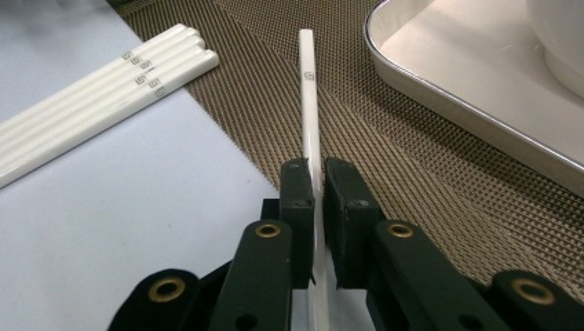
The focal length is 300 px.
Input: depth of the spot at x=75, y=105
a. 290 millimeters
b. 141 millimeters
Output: b.
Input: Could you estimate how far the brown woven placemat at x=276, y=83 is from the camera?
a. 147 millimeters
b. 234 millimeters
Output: a.
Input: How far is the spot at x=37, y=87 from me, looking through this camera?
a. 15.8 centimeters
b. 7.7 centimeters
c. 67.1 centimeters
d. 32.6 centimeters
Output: a.
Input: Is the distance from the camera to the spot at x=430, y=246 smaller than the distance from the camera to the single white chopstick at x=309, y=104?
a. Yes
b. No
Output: a.
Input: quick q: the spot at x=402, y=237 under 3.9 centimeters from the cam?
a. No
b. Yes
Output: a.
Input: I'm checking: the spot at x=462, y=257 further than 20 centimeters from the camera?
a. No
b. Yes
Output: a.
